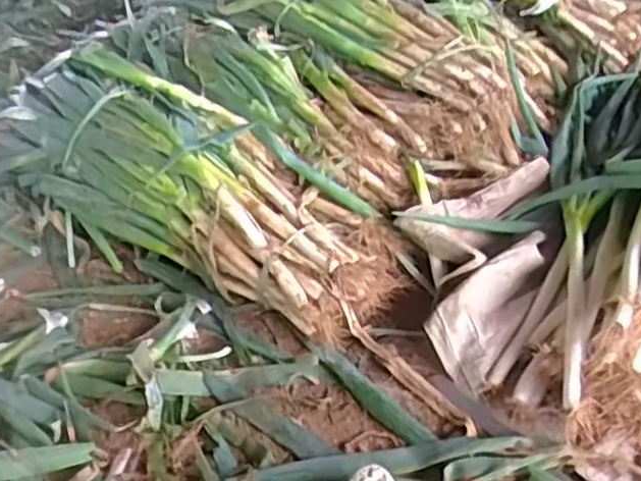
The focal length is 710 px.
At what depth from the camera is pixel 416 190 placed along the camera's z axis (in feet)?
4.333

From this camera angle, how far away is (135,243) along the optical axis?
1348 millimetres

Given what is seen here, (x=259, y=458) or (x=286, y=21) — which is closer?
(x=259, y=458)

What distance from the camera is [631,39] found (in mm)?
1674

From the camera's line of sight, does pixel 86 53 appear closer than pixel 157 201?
No

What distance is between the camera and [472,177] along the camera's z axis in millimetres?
1383

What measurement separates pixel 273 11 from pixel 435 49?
0.385 metres

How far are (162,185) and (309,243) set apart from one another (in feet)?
0.986

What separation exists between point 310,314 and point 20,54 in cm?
141.9

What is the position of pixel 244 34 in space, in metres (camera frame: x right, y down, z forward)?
(-0.169, -0.456, 1.565)

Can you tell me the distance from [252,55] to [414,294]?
0.651 metres

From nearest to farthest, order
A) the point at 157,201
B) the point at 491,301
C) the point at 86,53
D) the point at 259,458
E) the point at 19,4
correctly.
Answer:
1. the point at 259,458
2. the point at 491,301
3. the point at 157,201
4. the point at 86,53
5. the point at 19,4

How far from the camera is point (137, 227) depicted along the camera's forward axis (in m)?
1.315

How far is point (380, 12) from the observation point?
1529 millimetres

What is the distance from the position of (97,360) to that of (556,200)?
0.841m

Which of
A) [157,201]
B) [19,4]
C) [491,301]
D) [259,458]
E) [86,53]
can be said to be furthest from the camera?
[19,4]

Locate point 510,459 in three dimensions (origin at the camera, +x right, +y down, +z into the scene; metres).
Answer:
(0.247, 0.285, 0.928)

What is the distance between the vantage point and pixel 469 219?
48.99 inches

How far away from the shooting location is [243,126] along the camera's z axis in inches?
53.08

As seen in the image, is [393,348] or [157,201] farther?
[157,201]

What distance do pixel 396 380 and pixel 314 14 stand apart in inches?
33.96

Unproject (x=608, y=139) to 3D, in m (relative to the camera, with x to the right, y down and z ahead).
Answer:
(0.563, -0.198, 1.396)

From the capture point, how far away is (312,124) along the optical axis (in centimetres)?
141.5
